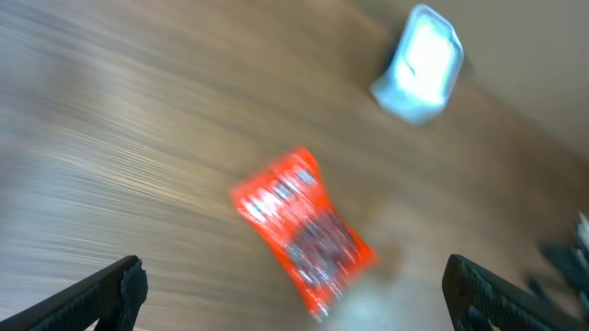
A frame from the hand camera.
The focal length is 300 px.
Q: Give me the fingertip distance to the red snack packet at [281, 199]. Use a full sentence.
A: The gap from the gripper tips to the red snack packet at [281, 199] is around 24.4 centimetres.
